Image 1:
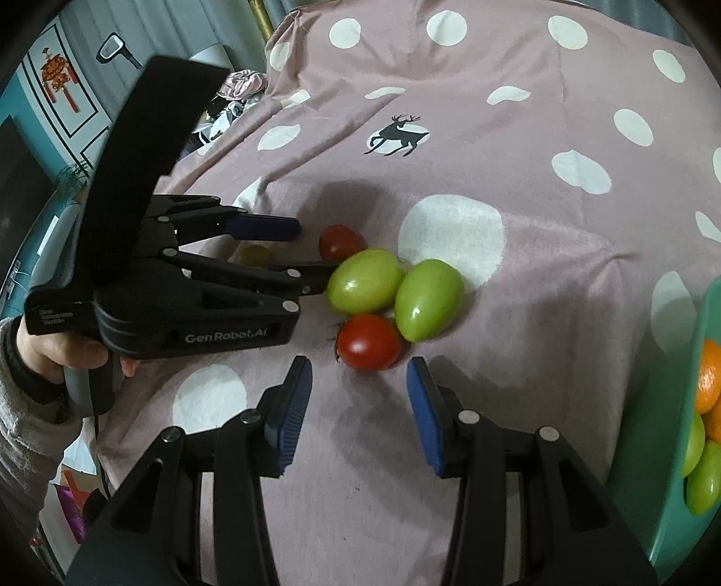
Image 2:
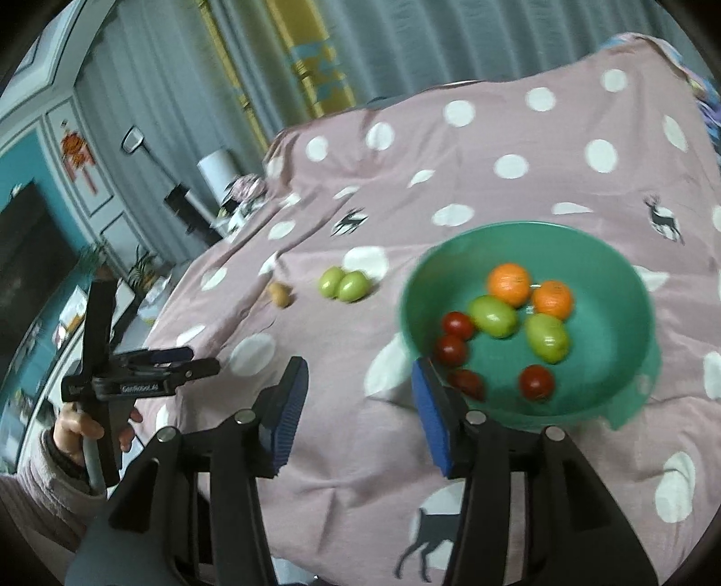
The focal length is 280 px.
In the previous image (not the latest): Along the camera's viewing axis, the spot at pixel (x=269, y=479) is 123 mm out.
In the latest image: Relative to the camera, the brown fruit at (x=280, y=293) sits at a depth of 390 mm.
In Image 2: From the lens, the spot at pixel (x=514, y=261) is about 256 mm away.
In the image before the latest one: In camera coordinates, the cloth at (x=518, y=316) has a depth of 133 mm.
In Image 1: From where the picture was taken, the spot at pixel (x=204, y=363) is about 172 mm away.
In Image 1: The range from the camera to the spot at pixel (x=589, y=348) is 99 mm.
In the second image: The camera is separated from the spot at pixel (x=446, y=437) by 71 mm.
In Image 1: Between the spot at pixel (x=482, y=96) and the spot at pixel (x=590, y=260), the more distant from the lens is the spot at pixel (x=482, y=96).
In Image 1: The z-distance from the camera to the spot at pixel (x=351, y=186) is 191 mm.
